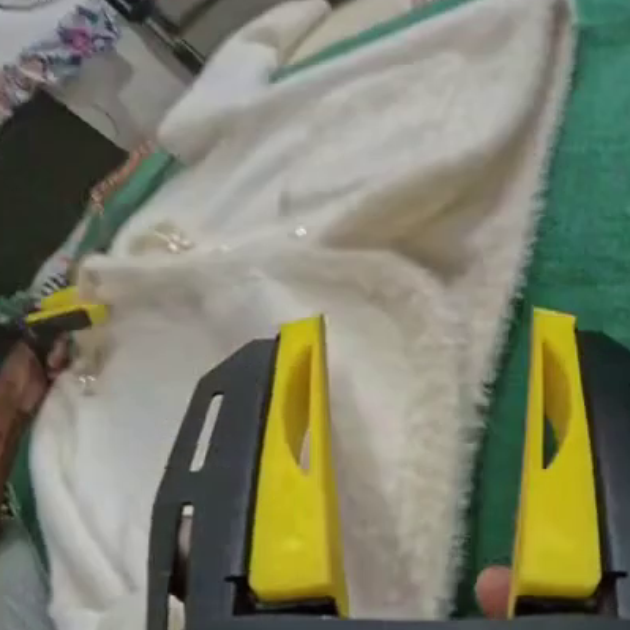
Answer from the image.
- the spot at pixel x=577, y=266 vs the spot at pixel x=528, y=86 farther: the spot at pixel x=528, y=86
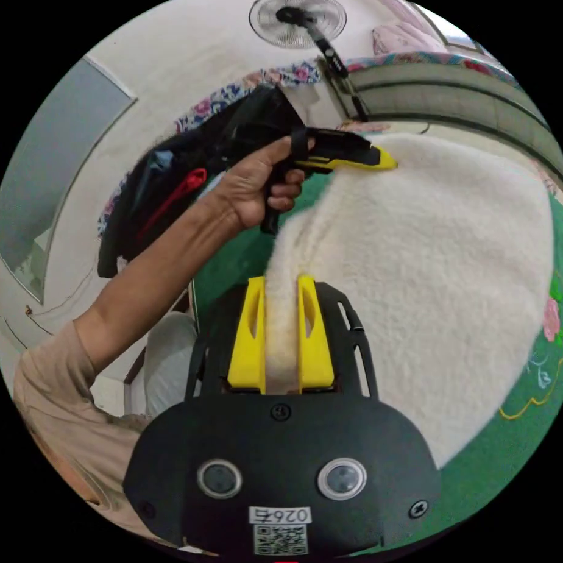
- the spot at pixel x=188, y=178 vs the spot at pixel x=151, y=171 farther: the spot at pixel x=188, y=178
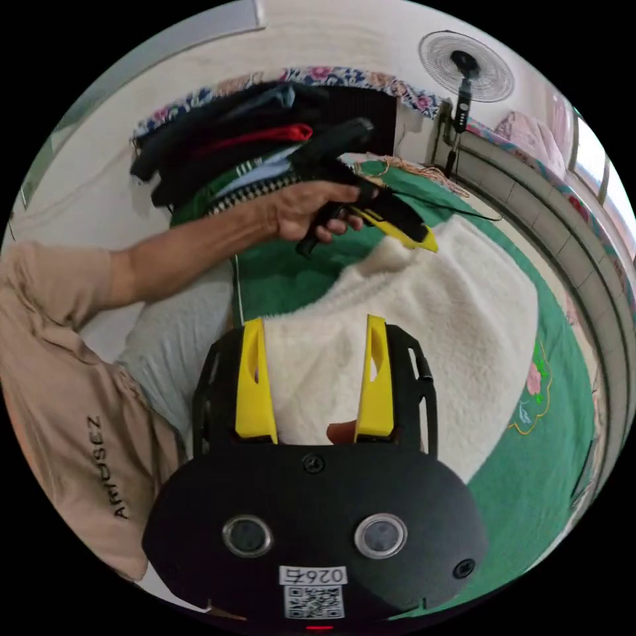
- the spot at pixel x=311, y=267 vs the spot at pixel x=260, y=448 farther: the spot at pixel x=311, y=267
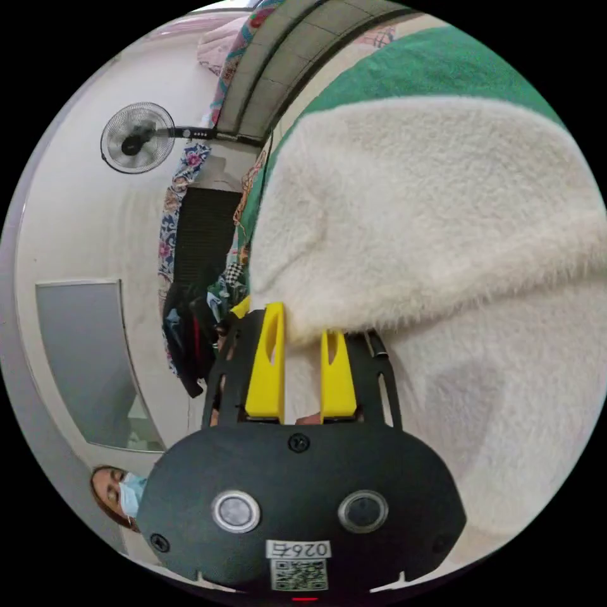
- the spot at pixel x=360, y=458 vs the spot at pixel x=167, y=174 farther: the spot at pixel x=167, y=174
